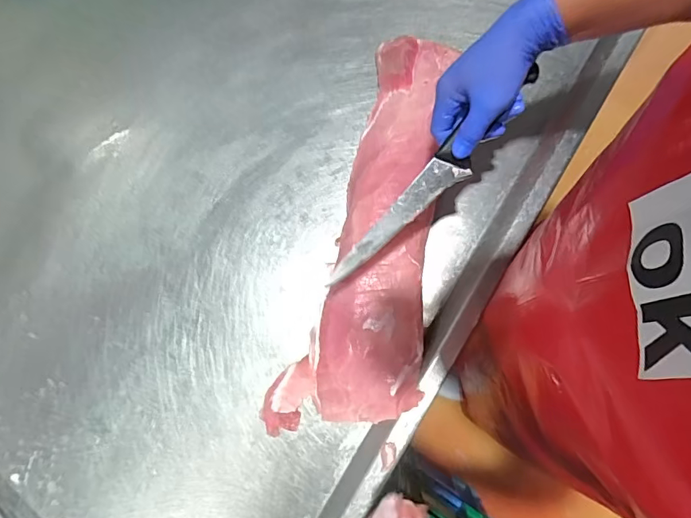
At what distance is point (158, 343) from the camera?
0.653m

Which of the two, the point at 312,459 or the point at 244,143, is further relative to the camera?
the point at 244,143

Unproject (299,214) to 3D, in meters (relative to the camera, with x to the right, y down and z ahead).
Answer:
(-0.066, -0.065, 0.667)

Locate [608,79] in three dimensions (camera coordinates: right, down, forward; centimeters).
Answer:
(37.0, -25.3, 61.4)

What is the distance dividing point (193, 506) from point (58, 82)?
25.98 inches

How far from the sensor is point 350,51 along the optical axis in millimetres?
705

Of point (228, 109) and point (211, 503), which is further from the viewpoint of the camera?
point (228, 109)

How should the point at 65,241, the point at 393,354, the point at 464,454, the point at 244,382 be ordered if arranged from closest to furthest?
the point at 393,354 < the point at 244,382 < the point at 65,241 < the point at 464,454

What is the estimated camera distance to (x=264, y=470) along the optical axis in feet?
1.999

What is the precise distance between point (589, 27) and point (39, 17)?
0.822 metres

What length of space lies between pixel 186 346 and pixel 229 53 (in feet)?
1.469

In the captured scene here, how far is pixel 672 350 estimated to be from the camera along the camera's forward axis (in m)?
0.205

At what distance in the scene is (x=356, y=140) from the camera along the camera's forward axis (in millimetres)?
678

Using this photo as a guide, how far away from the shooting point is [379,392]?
0.557 m

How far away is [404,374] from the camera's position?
1.841ft

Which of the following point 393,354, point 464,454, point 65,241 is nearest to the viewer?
point 393,354

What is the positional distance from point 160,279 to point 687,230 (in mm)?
631

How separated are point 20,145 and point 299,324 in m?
0.513

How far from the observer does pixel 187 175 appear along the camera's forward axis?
696 millimetres

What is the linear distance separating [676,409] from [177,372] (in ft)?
1.940

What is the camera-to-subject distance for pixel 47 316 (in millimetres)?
675

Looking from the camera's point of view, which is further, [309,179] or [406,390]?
[309,179]

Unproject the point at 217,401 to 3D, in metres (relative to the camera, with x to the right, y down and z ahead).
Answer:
(-0.171, 0.192, 0.632)
